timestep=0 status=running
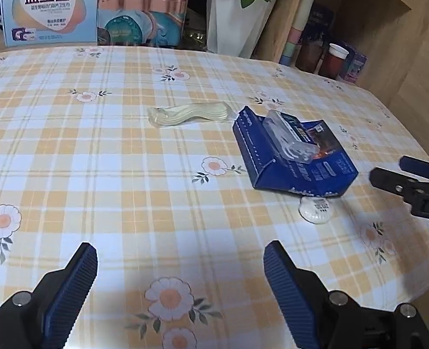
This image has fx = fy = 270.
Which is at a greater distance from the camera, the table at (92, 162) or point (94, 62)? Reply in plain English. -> That's point (94, 62).
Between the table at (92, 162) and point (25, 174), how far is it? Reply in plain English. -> approx 3.1 in
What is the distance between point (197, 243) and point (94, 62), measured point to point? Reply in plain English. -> Estimated: 15.4 in.
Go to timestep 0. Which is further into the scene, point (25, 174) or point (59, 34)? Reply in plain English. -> Point (59, 34) lies farther out.
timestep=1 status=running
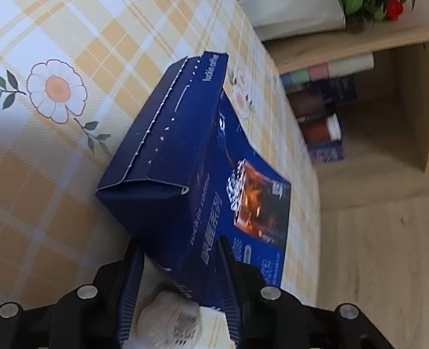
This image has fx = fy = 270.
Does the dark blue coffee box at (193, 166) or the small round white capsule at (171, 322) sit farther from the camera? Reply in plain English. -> the small round white capsule
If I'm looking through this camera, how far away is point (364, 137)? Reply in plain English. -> About 30.3 in from the camera.
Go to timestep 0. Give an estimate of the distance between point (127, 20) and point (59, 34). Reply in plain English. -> I'd say 8.0 in.
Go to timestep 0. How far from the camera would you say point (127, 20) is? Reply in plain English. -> The depth is 19.5 in.
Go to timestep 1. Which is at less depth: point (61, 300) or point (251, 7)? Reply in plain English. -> Point (61, 300), I think.
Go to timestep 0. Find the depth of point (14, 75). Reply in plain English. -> The camera is 14.0 in from point (14, 75).
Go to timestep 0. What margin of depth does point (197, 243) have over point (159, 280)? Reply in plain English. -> 1.4 in more distance.
